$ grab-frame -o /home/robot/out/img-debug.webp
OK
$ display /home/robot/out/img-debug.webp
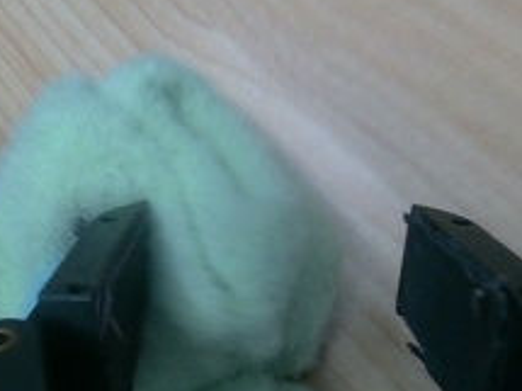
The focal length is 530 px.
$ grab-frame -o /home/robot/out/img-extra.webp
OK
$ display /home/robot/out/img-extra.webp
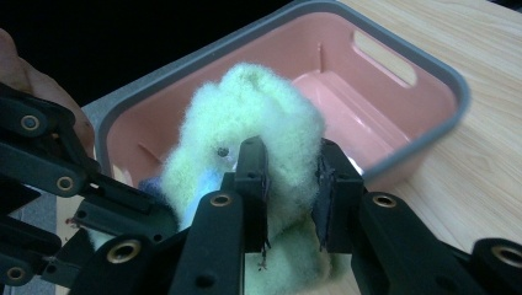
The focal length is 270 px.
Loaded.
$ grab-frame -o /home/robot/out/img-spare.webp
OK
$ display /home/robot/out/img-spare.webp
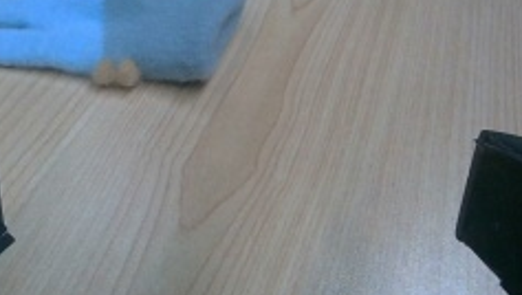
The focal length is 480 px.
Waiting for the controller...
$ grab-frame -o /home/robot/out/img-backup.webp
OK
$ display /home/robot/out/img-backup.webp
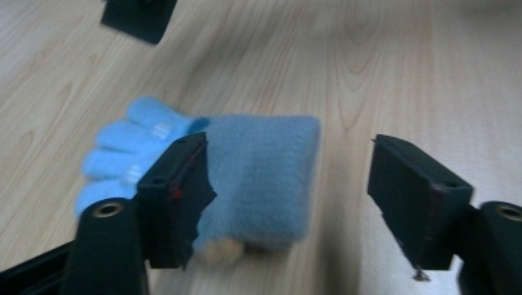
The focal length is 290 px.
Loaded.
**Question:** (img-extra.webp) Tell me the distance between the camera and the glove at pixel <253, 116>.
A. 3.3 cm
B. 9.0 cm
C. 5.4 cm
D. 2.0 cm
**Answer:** B

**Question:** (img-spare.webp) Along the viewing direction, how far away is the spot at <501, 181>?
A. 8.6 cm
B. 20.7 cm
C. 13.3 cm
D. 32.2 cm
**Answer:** A

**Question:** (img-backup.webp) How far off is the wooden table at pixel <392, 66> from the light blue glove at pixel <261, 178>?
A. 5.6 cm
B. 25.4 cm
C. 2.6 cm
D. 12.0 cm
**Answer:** D

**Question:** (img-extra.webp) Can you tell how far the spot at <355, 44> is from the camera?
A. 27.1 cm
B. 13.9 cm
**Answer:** A

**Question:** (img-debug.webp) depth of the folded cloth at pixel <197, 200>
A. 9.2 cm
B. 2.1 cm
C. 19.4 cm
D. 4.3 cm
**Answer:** A

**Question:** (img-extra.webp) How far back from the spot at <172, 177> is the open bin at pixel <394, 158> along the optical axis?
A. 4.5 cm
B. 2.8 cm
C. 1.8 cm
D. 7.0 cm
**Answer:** D

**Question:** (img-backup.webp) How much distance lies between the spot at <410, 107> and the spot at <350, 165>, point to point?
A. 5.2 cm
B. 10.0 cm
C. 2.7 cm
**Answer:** A

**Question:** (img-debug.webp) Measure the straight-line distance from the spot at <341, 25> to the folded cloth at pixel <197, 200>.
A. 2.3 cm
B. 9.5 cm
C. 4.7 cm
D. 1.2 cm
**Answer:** B

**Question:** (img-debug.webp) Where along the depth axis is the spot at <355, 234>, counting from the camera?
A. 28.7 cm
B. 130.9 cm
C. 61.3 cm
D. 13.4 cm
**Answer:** D

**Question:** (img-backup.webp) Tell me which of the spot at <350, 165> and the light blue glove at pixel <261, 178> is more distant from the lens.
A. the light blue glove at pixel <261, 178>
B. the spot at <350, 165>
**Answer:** B

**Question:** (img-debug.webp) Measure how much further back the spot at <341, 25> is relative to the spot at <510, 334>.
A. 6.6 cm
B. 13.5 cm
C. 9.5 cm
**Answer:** C

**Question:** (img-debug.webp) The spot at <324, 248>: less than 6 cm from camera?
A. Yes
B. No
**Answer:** B

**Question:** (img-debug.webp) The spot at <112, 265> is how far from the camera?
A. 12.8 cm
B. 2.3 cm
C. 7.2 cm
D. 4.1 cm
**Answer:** C

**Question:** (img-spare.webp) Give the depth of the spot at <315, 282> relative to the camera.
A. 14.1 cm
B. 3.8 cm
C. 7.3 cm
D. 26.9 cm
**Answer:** A

